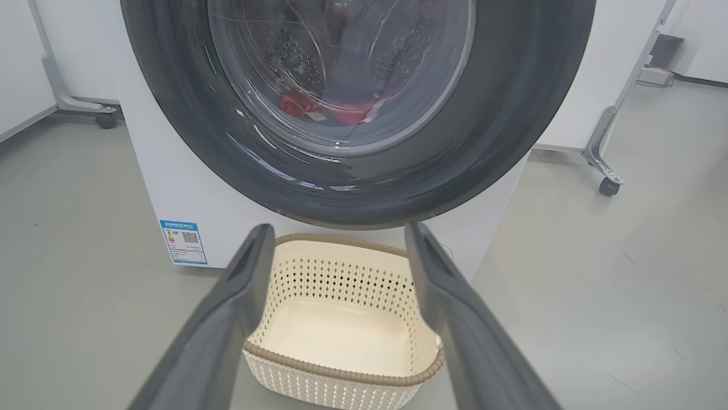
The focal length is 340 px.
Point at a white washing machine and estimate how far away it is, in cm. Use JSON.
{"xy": [341, 66], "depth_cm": 47.6}
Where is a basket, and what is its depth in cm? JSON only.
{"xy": [341, 348], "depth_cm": 55.0}
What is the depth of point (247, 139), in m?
0.45
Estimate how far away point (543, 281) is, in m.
0.71
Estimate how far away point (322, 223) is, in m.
0.45
